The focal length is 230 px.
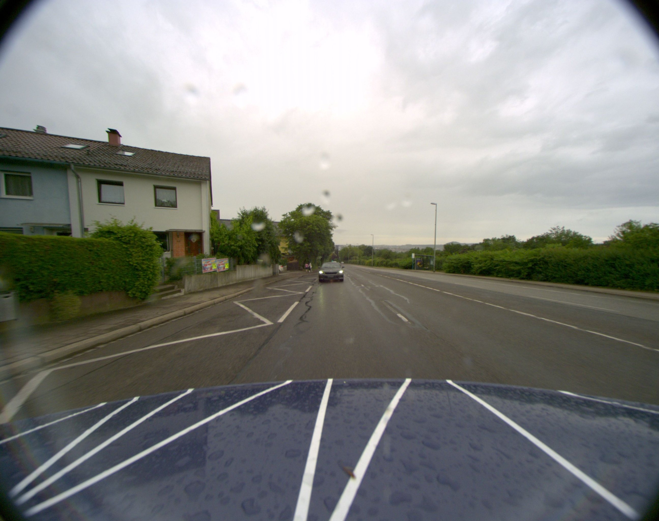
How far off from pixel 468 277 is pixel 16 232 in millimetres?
33321

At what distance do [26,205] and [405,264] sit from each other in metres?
47.3

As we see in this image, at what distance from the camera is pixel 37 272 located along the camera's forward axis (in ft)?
16.6

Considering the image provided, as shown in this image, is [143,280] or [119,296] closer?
[119,296]

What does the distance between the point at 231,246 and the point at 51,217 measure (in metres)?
8.73

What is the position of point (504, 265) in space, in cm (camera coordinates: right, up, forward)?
(1671, -27, 2223)

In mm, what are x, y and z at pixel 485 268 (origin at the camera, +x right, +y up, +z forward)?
(16110, -562, 24117)

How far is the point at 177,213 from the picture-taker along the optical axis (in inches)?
559

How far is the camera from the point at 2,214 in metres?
11.2

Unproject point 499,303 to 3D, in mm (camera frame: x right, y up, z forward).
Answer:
(6181, -1462, 8491)

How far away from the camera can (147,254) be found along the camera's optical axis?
7939mm

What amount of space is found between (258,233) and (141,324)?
12.9 metres

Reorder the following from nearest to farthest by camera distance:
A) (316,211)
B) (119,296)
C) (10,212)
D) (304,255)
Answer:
(119,296) < (10,212) < (304,255) < (316,211)

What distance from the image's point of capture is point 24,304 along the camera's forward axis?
16.4 feet

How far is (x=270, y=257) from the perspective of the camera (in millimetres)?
21823

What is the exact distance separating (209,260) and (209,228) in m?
5.61

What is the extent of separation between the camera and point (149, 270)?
7949 mm

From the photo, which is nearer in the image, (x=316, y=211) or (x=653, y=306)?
(x=653, y=306)

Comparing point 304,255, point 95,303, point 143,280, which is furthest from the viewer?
point 304,255

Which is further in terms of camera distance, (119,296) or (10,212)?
(10,212)

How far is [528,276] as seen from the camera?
19638 millimetres

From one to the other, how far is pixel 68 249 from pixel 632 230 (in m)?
25.3

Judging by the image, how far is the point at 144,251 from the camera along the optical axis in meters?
7.82
